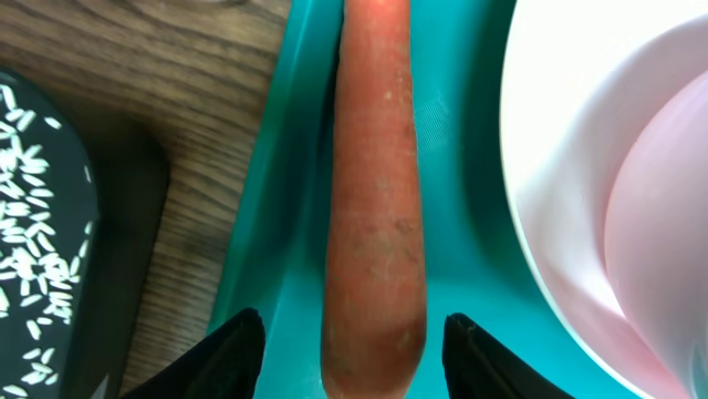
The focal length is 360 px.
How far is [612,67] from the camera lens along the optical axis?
0.323 ft

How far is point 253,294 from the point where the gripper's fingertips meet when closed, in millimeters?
33

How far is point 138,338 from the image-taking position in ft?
0.40

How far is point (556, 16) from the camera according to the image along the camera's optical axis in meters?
0.09

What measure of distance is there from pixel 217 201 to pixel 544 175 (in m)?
0.10

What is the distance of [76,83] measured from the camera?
10.9cm

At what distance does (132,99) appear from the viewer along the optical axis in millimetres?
109

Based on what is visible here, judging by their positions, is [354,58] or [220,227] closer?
[354,58]

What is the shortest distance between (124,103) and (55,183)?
1.29 inches

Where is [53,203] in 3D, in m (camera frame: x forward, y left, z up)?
(0.111, 0.094, -0.001)

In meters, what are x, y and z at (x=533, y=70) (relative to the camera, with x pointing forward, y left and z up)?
(0.094, -0.047, 0.034)

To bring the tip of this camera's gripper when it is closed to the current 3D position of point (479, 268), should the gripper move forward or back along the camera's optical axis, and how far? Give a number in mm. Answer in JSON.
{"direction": "forward", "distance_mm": 19}

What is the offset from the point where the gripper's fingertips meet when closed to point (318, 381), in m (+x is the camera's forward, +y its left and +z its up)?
(0.026, 0.012, -0.027)

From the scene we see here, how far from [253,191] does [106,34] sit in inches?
2.62

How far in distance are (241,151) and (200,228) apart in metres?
0.03

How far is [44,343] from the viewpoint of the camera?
0.389 feet

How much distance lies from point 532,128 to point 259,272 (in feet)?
0.29

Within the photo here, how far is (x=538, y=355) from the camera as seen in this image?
0.12 m

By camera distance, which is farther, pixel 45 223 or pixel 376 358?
pixel 45 223

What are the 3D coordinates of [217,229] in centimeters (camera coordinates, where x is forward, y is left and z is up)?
(11.6, 4.4, -1.0)

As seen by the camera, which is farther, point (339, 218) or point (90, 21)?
point (90, 21)

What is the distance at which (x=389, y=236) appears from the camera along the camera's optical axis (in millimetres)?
82

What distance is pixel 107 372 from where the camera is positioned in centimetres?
10.6

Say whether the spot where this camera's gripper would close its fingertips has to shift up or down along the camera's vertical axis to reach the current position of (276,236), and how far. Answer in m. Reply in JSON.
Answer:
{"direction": "up", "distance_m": 0.023}

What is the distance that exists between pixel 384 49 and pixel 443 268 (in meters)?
0.07
